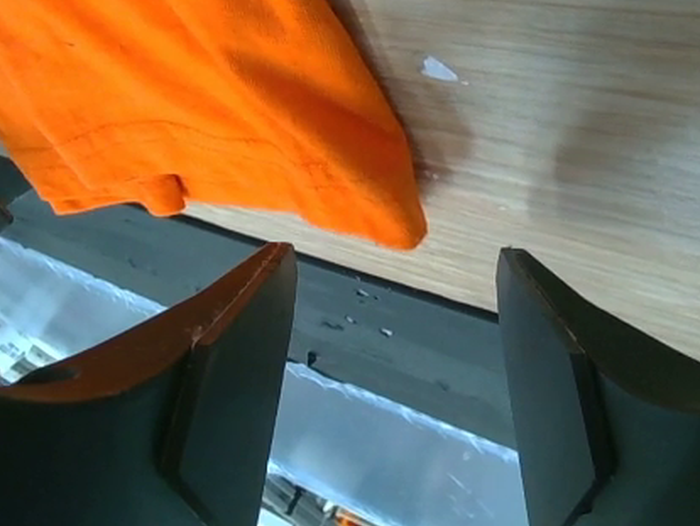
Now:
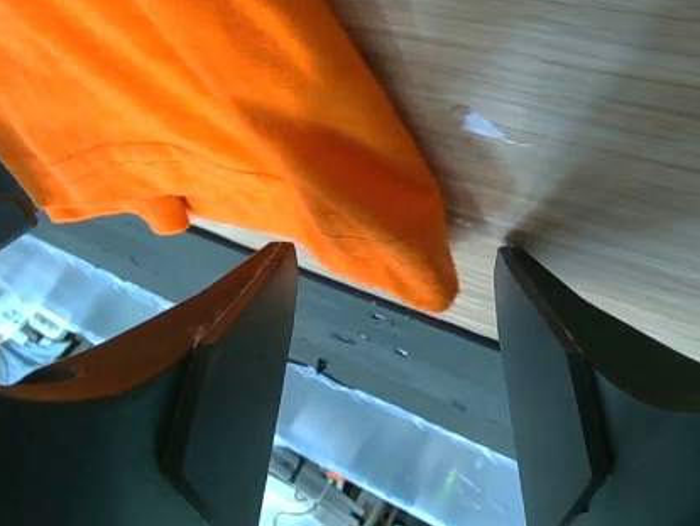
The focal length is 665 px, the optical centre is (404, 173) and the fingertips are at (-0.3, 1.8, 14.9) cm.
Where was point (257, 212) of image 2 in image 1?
[247, 181]
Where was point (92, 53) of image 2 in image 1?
[98, 31]
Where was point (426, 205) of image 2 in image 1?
[395, 150]
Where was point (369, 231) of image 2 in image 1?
[344, 173]
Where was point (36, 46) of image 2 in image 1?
[48, 29]
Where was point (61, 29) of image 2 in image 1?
[72, 10]
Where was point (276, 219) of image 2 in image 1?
[264, 184]
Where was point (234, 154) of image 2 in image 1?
[226, 122]
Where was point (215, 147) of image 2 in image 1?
[209, 117]
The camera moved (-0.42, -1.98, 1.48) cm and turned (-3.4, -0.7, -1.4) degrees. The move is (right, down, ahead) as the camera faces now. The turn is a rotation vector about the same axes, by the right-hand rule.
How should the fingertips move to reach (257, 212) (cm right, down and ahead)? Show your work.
Same point in image 1: (247, 181)
Lens distortion: small
Without the rotation = (247, 181) rotated by (3.4, 0.7, 1.4) degrees = (256, 138)
Disparity in y = 138 - 212 = -74 px
Pixels from centre = 138 - 173 = -35 px
Depth = (focal length * move down - pixels from centre * move ahead) / disparity = (665 * (-1.98) - (-35) * 1.48) / (-74) = (-1316.7 - (-51.8)) / (-74) = -1264.9 / (-74) = 17.1 cm
Right of the camera = (x - centre x) * depth / focal length = (257 - 404) * 17.1 / 665 = -3.8 cm
Down from the camera = (y - centre y) * depth / focal length = (212 - 173) * 17.1 / 665 = 1.0 cm
Offset = (right, down, depth) - fingertips = (-3.8, 1.0, 17.1) - (-0.3, 1.8, 14.9) = (-3.5, -0.8, 2.2) cm
If I closed now, would that point be between the fingertips? no
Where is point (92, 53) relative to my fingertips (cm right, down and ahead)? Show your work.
Same point in image 1: (98, 31)
Lens distortion: small
Without the rotation = (98, 31) rotated by (3.4, 0.7, 1.4) degrees = (107, -17)
Disparity in y = -17 - 53 = -70 px
Pixels from centre = -17 - 173 = -190 px
Depth = (focal length * move down - pixels from centre * move ahead) / disparity = (665 * (-1.98) - (-190) * 1.48) / (-70) = (-1316.7 - (-281.2)) / (-70) = -1035.5 / (-70) = 14.8 cm
Right of the camera = (x - centre x) * depth / focal length = (92 - 404) * 14.8 / 665 = -6.9 cm
Down from the camera = (y - centre y) * depth / focal length = (53 - 173) * 14.8 / 665 = -2.7 cm
Offset = (right, down, depth) - fingertips = (-6.9, -2.7, 14.8) - (-0.3, 1.8, 14.9) = (-6.6, -4.5, -0.1) cm
If I closed now, would that point be between the fingertips? no
